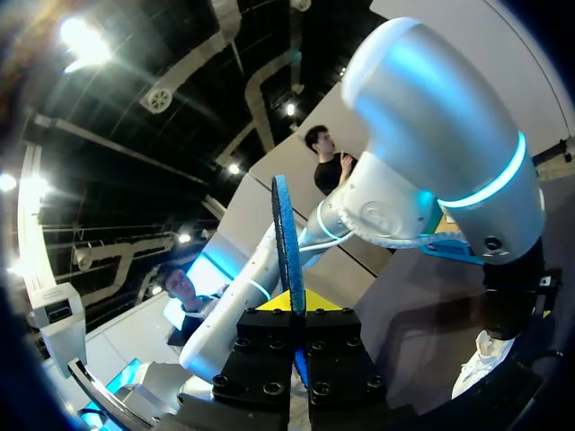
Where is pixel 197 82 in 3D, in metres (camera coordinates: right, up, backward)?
(-1.952, 2.642, -2.475)

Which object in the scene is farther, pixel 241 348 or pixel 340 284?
pixel 340 284

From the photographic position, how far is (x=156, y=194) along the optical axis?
372.7 cm

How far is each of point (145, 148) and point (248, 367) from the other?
435.6 centimetres

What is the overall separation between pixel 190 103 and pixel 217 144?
1599 mm

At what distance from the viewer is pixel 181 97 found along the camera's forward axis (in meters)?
2.497

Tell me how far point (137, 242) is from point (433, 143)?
6097 millimetres

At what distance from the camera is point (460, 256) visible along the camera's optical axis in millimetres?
460

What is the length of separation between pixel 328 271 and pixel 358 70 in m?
1.798

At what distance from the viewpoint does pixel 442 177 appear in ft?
0.303

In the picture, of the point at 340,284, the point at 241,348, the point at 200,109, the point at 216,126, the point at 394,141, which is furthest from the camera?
the point at 216,126

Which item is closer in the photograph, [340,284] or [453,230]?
[453,230]

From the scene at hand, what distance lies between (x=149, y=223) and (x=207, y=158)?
2.480 metres

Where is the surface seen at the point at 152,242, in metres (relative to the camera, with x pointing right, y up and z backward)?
(-4.515, -0.672, -4.478)

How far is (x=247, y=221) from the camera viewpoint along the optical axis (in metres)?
1.818

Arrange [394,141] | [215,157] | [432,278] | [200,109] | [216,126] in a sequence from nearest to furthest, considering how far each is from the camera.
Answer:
[394,141], [432,278], [200,109], [216,126], [215,157]

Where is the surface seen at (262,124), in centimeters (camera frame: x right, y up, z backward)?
(-107.0, 278.9, -489.3)

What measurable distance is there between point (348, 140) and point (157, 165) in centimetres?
400.0

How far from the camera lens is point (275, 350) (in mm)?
66

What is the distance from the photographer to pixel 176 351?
1998 millimetres

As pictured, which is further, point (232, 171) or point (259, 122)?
point (232, 171)

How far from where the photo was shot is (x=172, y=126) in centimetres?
289.0

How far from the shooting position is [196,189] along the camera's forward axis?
4924 millimetres
